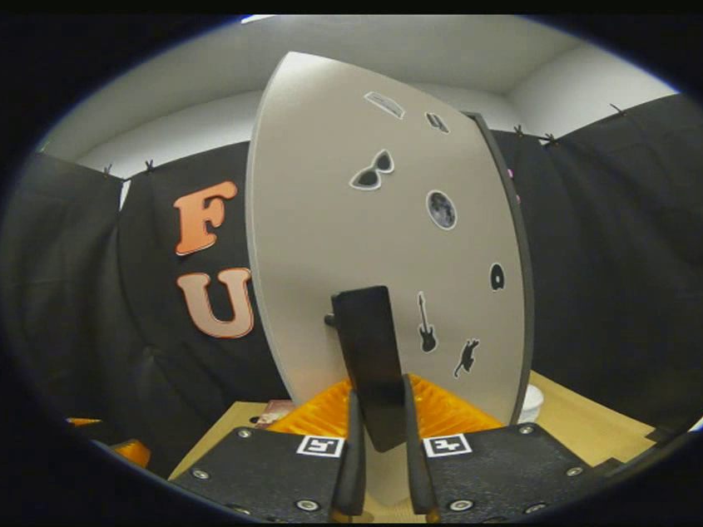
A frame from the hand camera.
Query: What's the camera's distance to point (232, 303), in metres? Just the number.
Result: 0.895
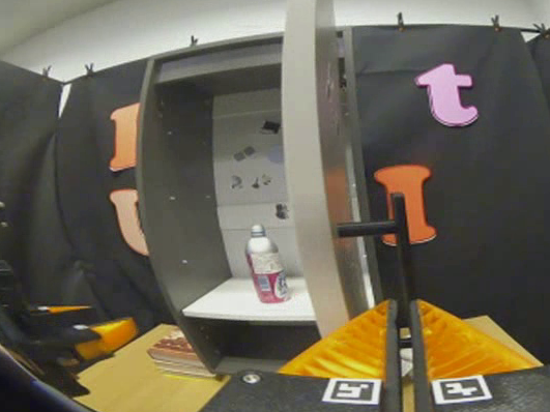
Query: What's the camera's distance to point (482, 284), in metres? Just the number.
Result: 0.911
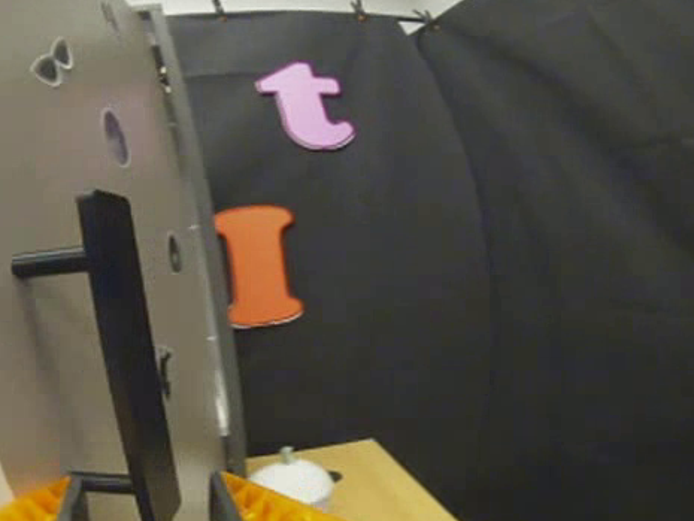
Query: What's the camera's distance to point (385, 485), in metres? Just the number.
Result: 0.809
